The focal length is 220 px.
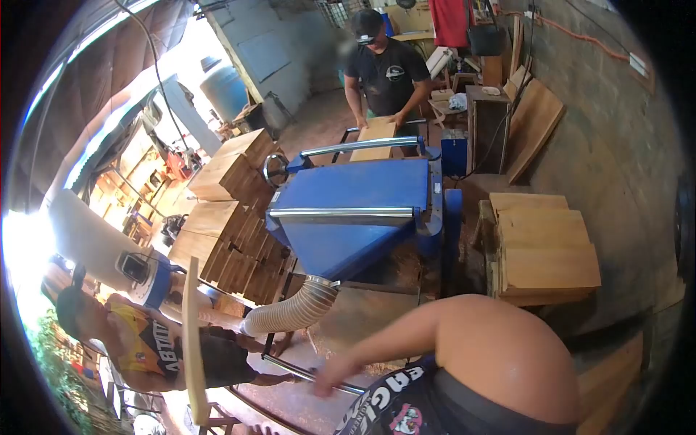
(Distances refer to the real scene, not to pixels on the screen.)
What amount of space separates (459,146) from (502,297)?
63.4cm

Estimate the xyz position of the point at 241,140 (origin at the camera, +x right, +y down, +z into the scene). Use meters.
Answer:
(-0.633, -0.496, 1.106)

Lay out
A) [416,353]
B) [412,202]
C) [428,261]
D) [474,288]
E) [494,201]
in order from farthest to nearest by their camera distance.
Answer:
[474,288] > [494,201] > [428,261] > [412,202] > [416,353]

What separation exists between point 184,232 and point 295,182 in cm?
78.6

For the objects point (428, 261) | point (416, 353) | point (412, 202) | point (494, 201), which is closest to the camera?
point (416, 353)

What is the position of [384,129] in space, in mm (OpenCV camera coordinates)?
(202, -575, 1233)

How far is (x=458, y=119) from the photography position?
2197mm

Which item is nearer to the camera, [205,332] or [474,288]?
[205,332]

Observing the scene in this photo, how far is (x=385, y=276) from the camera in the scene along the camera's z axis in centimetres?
79.6

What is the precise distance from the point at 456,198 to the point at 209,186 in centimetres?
114.6

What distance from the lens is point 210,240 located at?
0.916 meters

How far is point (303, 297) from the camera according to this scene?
0.611m

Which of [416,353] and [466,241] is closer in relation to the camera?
[416,353]

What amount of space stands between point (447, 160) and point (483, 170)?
1118 millimetres

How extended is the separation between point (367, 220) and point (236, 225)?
68.7 cm

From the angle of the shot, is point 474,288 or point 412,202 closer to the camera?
point 412,202

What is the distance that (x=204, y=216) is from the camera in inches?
41.96

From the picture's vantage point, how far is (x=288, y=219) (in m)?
0.825

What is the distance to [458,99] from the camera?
1931mm

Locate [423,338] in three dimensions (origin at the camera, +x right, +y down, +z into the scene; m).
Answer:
(0.136, 0.211, 0.366)

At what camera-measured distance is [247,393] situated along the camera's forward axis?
130.9 cm

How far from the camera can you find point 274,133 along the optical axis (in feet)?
9.721

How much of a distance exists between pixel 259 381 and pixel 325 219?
3.354ft
